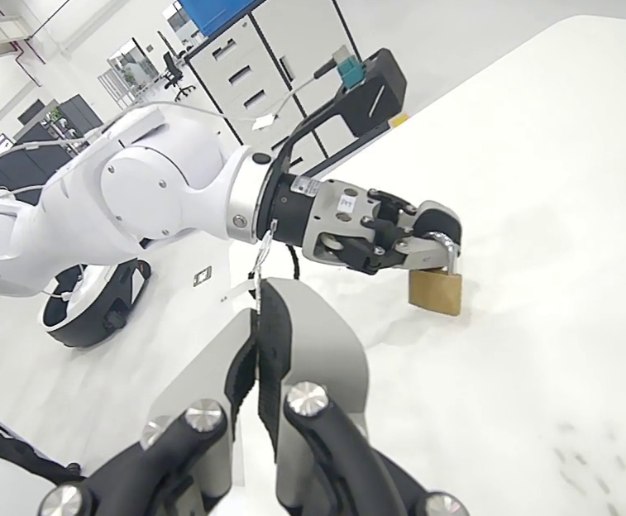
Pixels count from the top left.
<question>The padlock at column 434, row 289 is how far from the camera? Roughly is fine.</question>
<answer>14 inches</answer>
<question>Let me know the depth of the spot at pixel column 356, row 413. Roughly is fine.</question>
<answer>4 inches</answer>
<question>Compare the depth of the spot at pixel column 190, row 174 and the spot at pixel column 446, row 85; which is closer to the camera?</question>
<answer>the spot at pixel column 190, row 174</answer>
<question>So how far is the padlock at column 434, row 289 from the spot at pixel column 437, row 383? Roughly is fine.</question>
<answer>3 inches</answer>
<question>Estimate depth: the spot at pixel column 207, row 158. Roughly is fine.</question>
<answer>13 inches</answer>
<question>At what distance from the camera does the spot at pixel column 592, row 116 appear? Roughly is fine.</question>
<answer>17 inches</answer>
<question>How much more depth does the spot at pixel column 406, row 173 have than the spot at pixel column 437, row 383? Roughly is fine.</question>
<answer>9 inches</answer>
